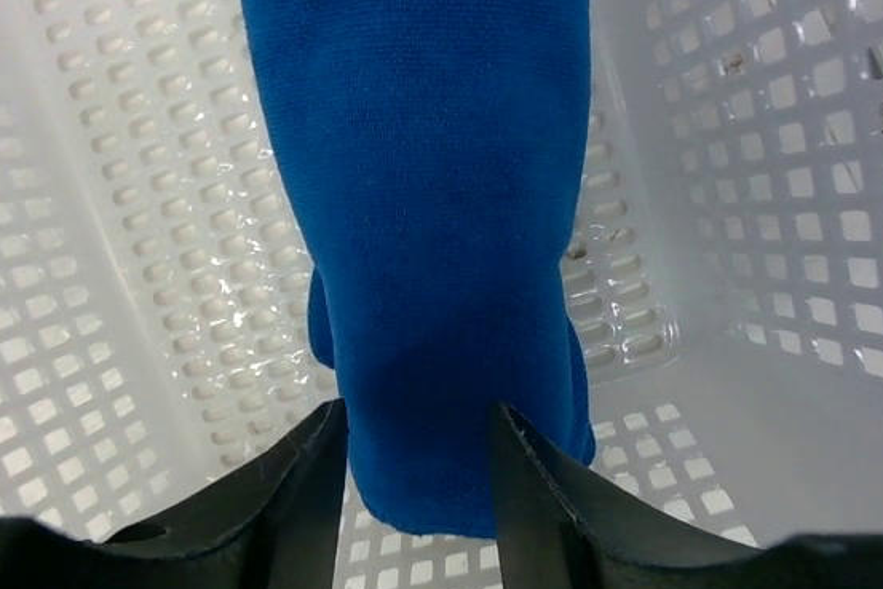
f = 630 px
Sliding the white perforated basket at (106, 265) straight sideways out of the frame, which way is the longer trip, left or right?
right
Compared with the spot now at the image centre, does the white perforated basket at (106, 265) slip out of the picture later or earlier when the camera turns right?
earlier
